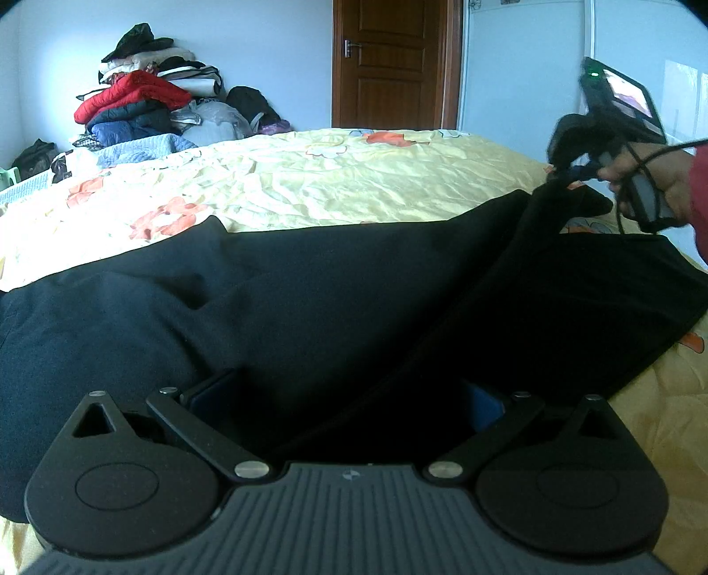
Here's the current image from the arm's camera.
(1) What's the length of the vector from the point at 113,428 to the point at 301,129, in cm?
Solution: 251.8cm
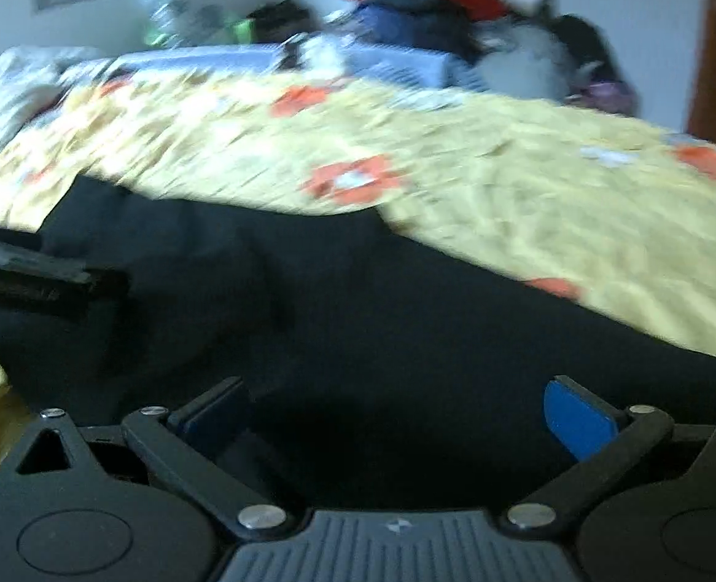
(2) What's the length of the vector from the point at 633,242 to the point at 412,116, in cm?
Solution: 33.5cm
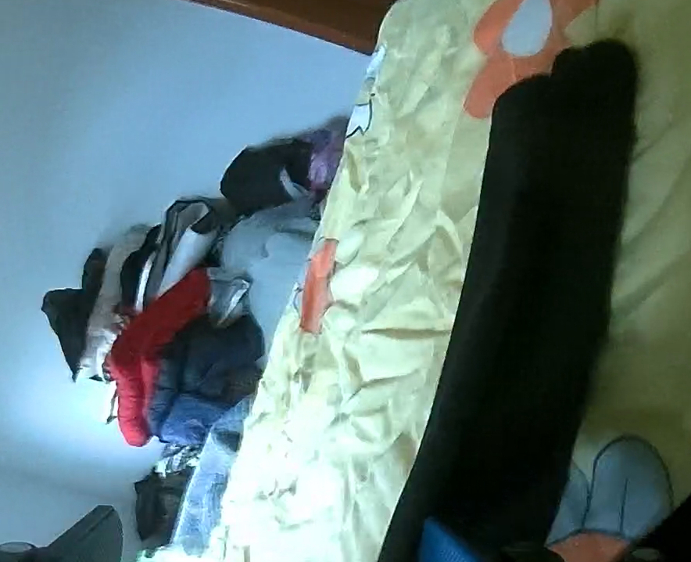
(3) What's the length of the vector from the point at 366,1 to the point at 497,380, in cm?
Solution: 232.1cm
